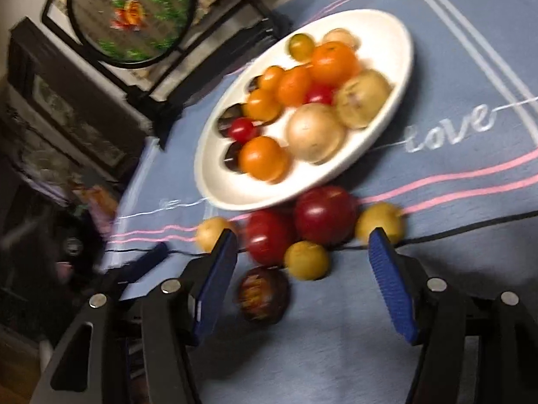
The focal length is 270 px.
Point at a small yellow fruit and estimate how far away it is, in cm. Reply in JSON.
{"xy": [305, 259], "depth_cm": 15.4}
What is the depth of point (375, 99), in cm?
16.6
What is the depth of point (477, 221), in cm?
11.5
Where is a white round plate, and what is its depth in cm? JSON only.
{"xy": [393, 31], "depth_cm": 20.5}
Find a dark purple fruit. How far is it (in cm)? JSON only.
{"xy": [262, 294], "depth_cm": 16.2}
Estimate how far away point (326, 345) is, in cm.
13.5
